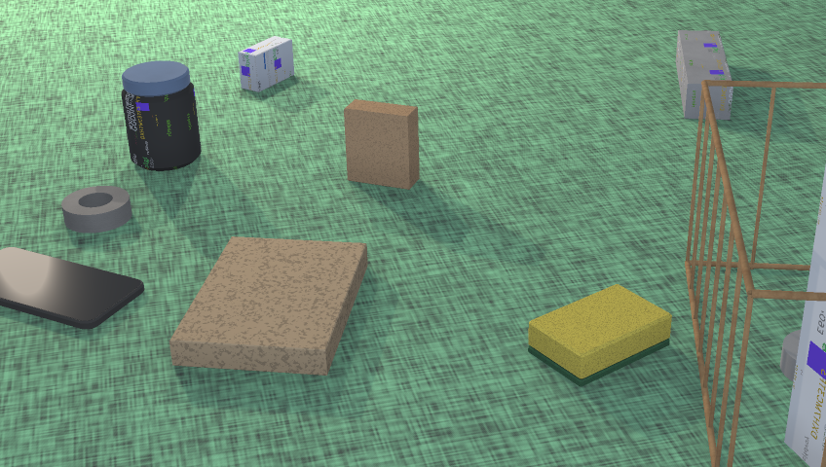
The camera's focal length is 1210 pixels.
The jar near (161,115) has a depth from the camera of 1.206 metres.
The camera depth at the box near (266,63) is 1.430 metres.
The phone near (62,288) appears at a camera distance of 1.015 metres.
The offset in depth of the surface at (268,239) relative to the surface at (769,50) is -0.469 metres.
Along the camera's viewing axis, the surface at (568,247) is 1.074 metres out.
